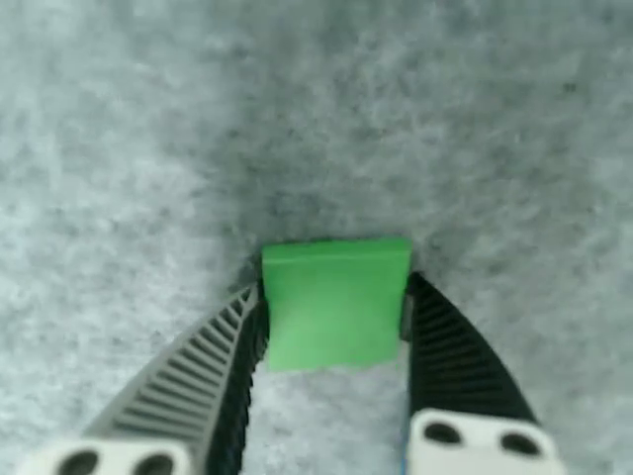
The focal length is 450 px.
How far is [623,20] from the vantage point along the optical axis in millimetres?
105

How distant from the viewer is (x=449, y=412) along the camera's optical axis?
0.080 m

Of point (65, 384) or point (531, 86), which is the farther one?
point (65, 384)

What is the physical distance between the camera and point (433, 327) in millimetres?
106

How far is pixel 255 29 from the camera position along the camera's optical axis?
10.3 cm

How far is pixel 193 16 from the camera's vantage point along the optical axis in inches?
3.99

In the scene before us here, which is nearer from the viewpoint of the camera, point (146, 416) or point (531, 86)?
point (146, 416)

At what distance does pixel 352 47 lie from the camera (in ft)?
0.346

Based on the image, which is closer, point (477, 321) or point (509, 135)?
point (509, 135)

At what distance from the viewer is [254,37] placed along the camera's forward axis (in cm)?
10.4

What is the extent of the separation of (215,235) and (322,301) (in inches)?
1.39

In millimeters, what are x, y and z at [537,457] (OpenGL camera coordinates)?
(36, -35, -69)

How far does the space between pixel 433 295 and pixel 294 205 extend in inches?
1.72

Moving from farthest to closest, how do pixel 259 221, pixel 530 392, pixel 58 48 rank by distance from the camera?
pixel 530 392, pixel 259 221, pixel 58 48

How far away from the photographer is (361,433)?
0.148 m

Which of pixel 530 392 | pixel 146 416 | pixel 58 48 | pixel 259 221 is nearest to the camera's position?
pixel 146 416

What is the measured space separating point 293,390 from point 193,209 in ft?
0.203

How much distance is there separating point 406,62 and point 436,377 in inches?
2.82

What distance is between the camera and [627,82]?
111mm

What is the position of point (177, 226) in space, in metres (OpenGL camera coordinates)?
(-0.036, 0.002, -0.124)

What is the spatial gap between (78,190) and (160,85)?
0.036 metres

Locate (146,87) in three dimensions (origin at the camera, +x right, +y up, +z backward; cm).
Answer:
(-3.8, 3.5, -10.8)

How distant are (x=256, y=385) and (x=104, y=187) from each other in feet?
0.235
